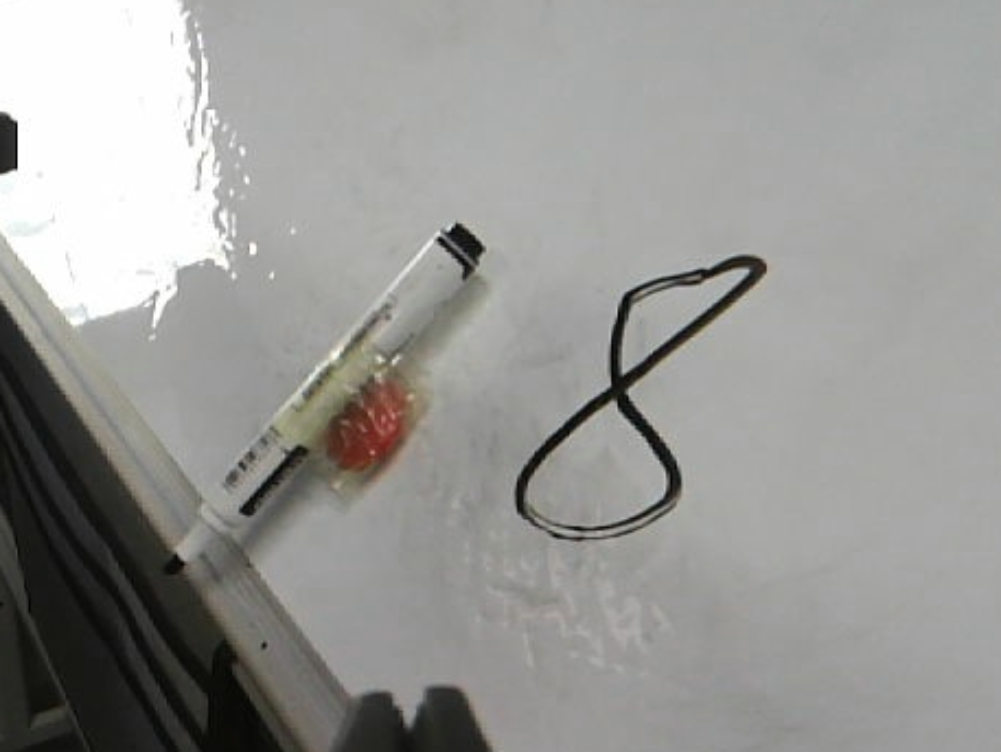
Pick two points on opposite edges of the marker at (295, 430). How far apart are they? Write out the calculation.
Actual size ≈ 13.8 cm
Edges: (171, 570), (472, 233)
Size in the image = √((472 − 171)² + (570 − 233)²) = 452 px
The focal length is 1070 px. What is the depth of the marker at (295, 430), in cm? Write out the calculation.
Depth = focal length × actual size ÷ size in the image = 1070 × 13.8 ÷ 452 = 32.7 cm
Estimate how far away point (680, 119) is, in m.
0.316
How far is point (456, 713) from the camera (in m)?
0.104
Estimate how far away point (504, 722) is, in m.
0.272
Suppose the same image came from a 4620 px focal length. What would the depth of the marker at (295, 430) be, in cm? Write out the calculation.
Depth = focal length × actual size ÷ size in the image = 4620 × 13.8 ÷ 452 = 141.1 cm
